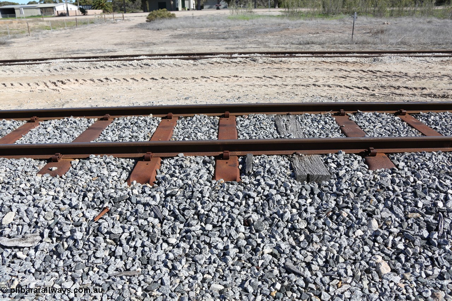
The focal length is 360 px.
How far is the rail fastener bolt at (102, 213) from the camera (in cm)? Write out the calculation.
Endpoints: (93, 220), (108, 207)
Physical size ≈ 21.0 cm
Size in the image = √((108 - 93)² + (220 - 207)²) = 20 px
Distance = focal length · physical size / size in the image = 360 · 21.0 / 20 = 378.0 cm
